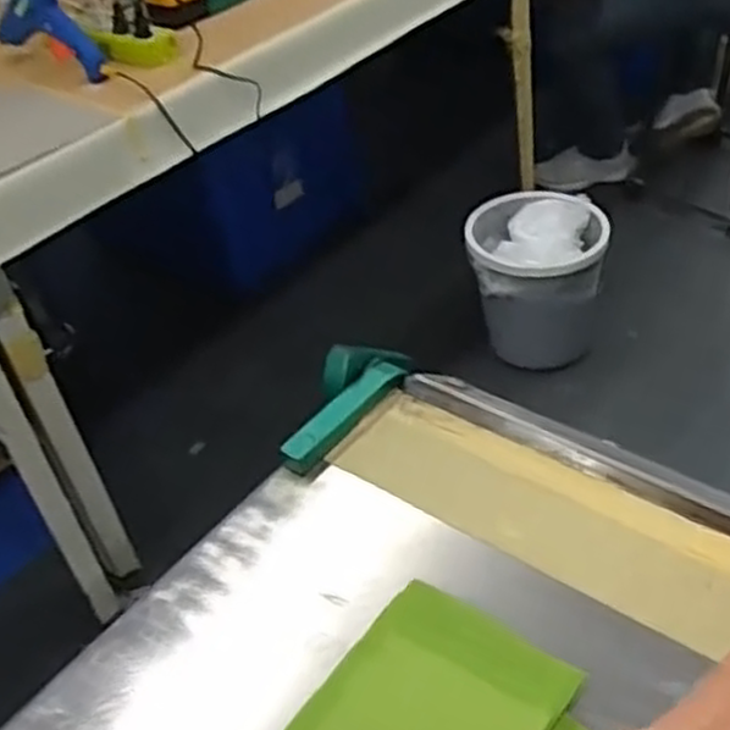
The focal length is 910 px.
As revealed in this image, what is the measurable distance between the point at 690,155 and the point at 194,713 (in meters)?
2.32

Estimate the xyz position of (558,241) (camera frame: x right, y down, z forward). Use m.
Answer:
(0.383, -0.244, 1.771)

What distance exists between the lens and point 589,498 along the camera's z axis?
0.41 metres

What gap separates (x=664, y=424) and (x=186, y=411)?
37.68 inches

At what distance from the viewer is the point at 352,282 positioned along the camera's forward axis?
1.93 m

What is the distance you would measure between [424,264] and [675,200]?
82.5cm

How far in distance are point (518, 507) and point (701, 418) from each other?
1605 mm

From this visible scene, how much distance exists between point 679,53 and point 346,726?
86.41 inches

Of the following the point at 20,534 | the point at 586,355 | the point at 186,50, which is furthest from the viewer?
the point at 586,355

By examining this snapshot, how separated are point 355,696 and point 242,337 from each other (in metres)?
1.49

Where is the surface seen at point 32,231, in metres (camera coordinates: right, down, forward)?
(-0.396, -0.161, 1.124)

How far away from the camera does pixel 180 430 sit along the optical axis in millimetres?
1746

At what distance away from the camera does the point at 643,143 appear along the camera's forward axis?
2.33 m

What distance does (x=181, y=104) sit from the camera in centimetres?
121.3

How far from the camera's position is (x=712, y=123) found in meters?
2.26

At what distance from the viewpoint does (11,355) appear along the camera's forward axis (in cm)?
123.2

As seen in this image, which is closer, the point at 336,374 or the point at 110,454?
the point at 336,374

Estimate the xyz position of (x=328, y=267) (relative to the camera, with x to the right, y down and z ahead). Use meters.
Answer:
(-0.071, -0.201, 1.895)

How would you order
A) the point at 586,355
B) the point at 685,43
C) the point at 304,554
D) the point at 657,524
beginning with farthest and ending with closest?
the point at 685,43 → the point at 586,355 → the point at 304,554 → the point at 657,524

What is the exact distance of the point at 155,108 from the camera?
1173 mm

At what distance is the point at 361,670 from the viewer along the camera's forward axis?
366 millimetres

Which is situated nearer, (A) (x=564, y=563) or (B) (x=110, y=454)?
(A) (x=564, y=563)

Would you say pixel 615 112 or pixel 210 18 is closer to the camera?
pixel 210 18
